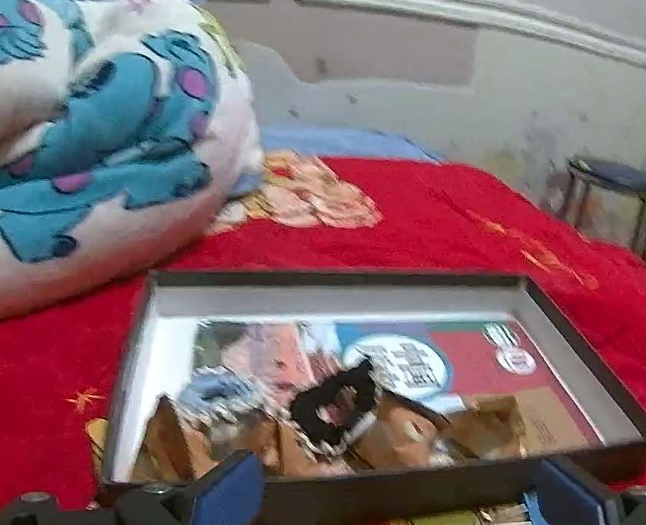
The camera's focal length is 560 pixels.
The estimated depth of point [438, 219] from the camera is 68 cm.
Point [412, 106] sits 141 cm from the camera.
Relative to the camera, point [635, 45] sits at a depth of 159 cm.
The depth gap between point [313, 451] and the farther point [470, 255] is 29 cm.
